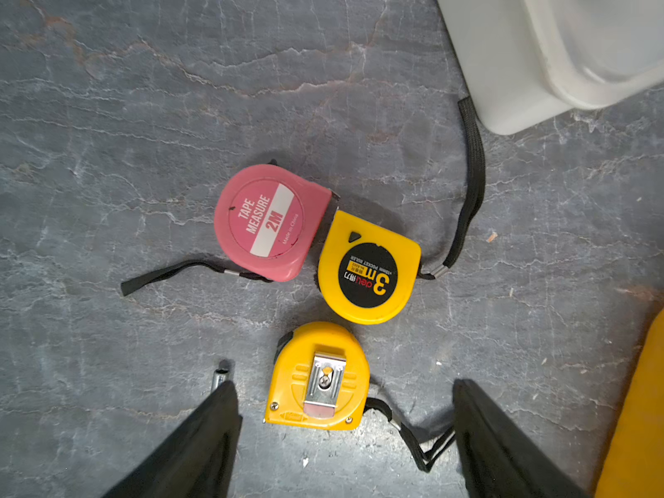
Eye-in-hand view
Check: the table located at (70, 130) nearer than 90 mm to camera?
No.
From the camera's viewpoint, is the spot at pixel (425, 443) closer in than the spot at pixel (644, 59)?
No.
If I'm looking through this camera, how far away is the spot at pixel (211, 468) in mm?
84 mm.
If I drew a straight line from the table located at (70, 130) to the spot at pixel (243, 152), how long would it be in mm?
100 mm.
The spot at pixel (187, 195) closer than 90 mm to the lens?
No.
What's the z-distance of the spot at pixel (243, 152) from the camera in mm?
177 mm.
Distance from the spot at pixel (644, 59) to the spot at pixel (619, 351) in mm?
196 mm.
